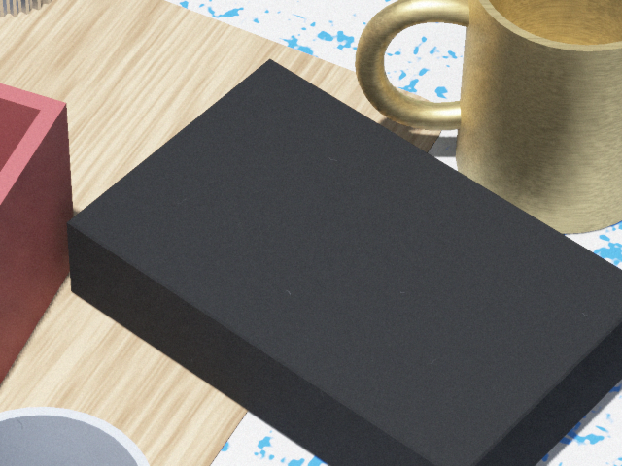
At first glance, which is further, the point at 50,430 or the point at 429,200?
the point at 429,200

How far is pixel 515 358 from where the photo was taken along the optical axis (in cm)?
88.6

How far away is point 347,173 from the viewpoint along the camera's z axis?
0.94 meters

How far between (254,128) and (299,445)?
11.3 cm

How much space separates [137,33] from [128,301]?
0.14 meters

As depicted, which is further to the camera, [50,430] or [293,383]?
[293,383]

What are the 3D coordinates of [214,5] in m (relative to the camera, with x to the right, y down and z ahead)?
(-0.036, -0.084, 1.046)

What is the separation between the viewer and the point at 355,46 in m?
1.03

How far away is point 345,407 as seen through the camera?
2.865ft

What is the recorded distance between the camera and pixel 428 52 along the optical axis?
3.382 feet

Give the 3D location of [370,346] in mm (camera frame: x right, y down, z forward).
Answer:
(19, 35, 888)

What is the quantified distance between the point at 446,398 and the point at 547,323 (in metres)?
0.04

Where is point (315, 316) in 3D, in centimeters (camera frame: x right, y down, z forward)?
(0.1, 2.7, 89.6)

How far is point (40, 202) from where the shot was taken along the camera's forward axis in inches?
35.69

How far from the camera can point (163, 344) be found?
3.039ft

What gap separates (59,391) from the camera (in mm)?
919

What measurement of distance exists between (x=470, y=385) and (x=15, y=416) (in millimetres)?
151

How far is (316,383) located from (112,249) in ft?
0.28

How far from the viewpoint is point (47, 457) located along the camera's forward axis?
2.687ft

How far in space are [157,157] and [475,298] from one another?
120 mm
